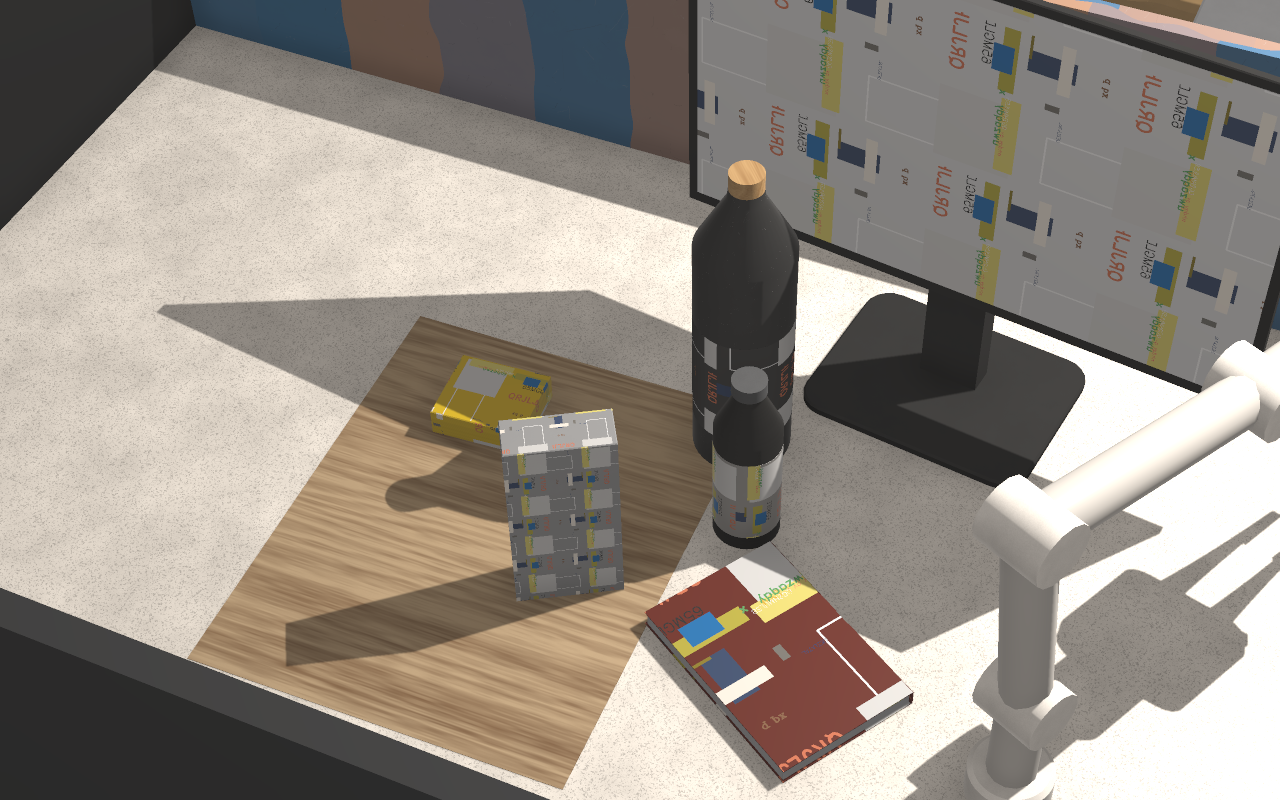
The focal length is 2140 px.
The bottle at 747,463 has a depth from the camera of 5.7 ft.
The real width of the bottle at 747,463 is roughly 0.2 ft.
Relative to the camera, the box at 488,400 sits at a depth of 6.3 ft.
